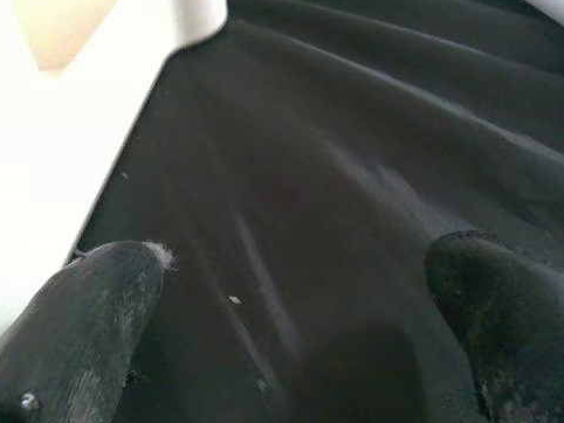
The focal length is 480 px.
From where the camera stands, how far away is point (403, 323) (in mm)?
117

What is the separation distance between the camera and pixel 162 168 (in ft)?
0.529

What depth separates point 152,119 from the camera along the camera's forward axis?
0.599 ft

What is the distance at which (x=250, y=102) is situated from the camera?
18.8 centimetres

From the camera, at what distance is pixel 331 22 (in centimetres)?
23.3

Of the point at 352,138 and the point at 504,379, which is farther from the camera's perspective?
the point at 352,138

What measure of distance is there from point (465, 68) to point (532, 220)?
3.18 inches

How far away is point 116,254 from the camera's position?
0.084 meters

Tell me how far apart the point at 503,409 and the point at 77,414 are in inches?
2.41

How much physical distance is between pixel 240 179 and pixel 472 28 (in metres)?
0.138

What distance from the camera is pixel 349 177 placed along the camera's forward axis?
156mm

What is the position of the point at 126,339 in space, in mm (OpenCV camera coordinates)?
(-26, 21, 76)

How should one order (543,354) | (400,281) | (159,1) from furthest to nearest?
(159,1) → (400,281) → (543,354)

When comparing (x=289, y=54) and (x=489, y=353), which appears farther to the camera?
(x=289, y=54)

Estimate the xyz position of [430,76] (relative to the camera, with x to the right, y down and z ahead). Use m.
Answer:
(0.060, -0.055, 0.195)

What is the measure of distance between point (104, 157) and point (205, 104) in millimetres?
54

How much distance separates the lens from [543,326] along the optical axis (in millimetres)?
68

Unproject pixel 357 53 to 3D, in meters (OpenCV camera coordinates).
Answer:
(0.033, -0.070, 0.212)

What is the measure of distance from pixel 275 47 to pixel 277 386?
16.2 cm

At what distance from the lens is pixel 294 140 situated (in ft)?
0.552

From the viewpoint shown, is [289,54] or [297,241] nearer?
[297,241]

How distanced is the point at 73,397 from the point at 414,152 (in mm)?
135

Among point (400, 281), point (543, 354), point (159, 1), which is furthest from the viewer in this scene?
point (159, 1)
